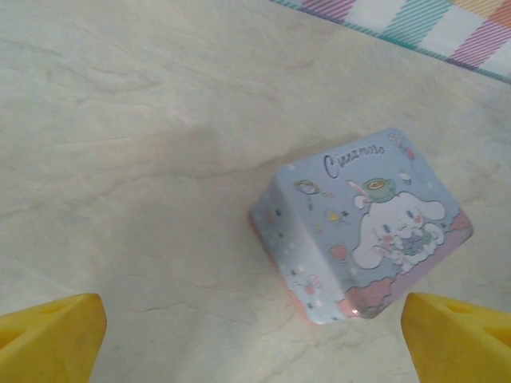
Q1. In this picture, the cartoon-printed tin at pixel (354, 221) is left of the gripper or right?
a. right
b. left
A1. a.

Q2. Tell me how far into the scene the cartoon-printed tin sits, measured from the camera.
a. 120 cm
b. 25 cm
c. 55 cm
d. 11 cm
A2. b.

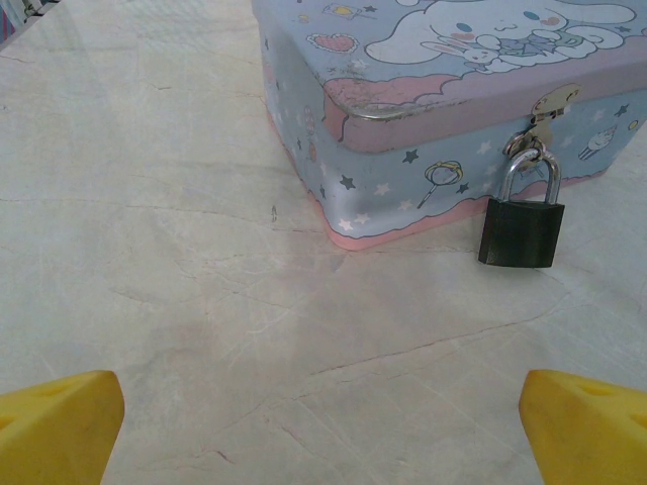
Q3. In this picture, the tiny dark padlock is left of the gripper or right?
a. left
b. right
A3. b.

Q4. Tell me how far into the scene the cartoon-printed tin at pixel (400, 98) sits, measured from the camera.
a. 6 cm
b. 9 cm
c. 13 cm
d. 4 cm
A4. c.

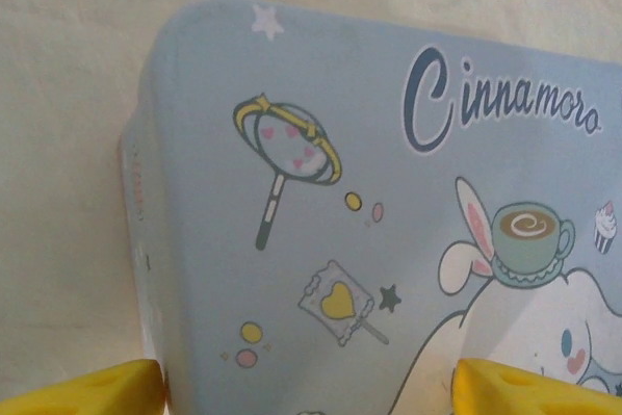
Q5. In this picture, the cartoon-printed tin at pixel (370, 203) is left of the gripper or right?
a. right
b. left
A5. a.

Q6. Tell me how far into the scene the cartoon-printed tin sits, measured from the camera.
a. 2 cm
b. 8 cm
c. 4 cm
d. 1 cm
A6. b.

